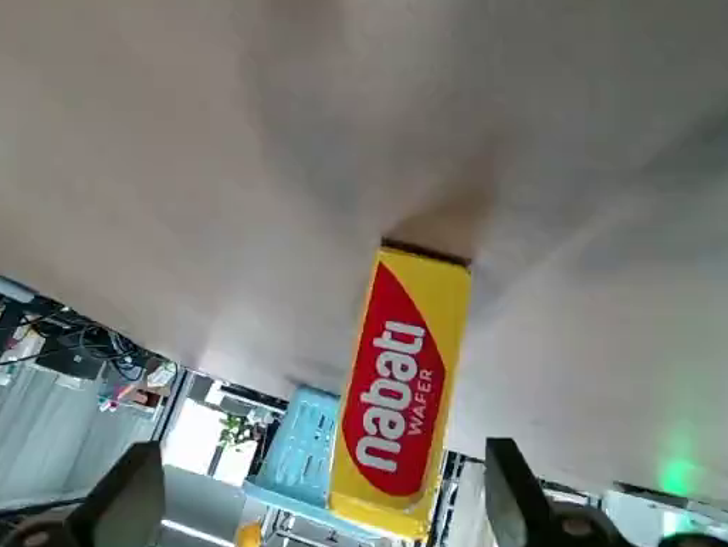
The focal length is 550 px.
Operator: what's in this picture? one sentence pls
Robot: An upside-down view of a yellow and red Nabati wafer pack on a pale surface between two dark gripper fingers, with a light blue basket and a cluttered room behind it.
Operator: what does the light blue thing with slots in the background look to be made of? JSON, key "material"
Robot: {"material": "plastic"}
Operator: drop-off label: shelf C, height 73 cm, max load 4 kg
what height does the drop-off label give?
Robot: 73 cm
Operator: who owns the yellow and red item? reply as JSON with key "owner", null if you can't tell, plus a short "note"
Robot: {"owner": null, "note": "can't tell who owns it from a photo"}
Operator: Find the distance between the box at <400, 390> and the camera. No need to be exact.
Robot: approx. 18 centimeters
